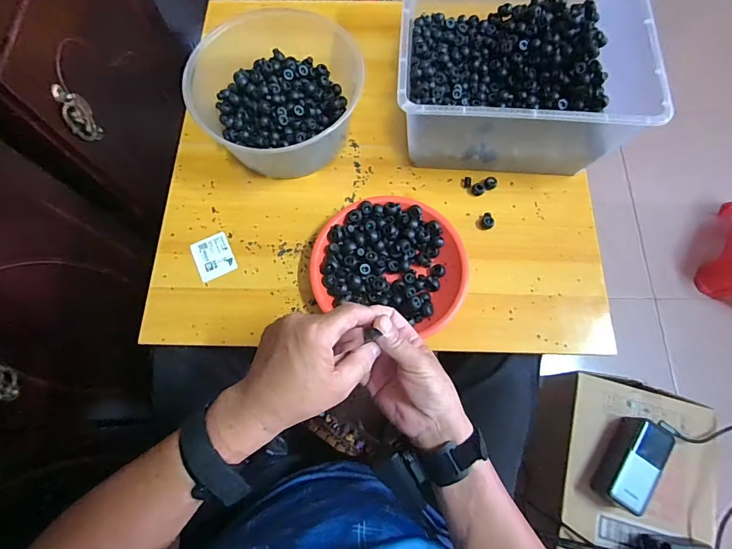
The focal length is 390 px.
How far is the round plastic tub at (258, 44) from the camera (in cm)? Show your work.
Edges: (182, 90), (362, 90)
Actual size ≈ 25.1 cm
Size in the image = 362 - 182 = 180 px
Distance = focal length * actual size / size in the image = 390 * 25.1 / 180 = 54.4 cm
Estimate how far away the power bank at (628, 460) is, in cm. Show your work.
Edges: (651, 420), (613, 503)
Actual size ≈ 13.9 cm
Size in the image = sqrt((651 - 613)^2 + (503 - 420)^2) = 91 px
Distance = focal length * actual size / size in the image = 390 * 13.9 / 91 = 59.6 cm
